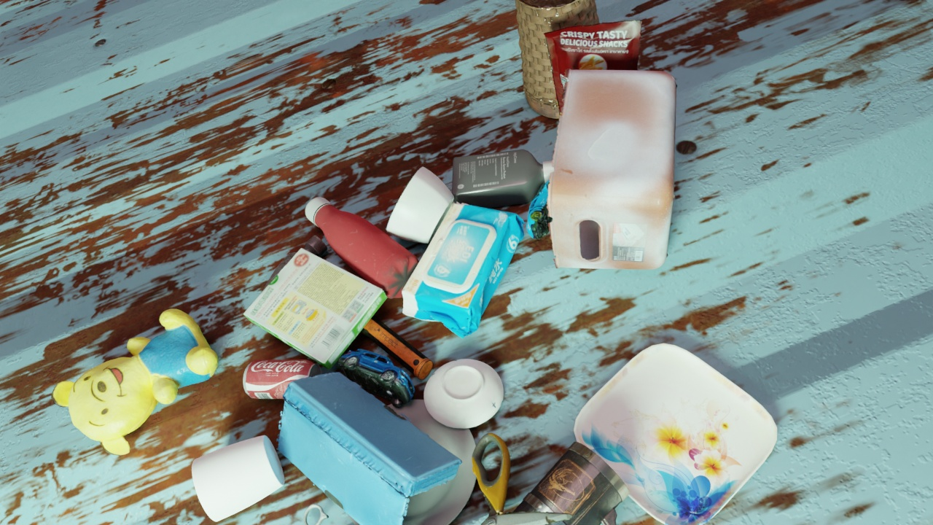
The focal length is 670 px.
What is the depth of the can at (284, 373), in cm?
91.8
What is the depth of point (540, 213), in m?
0.989
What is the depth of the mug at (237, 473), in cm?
84.9
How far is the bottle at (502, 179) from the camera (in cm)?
105.5
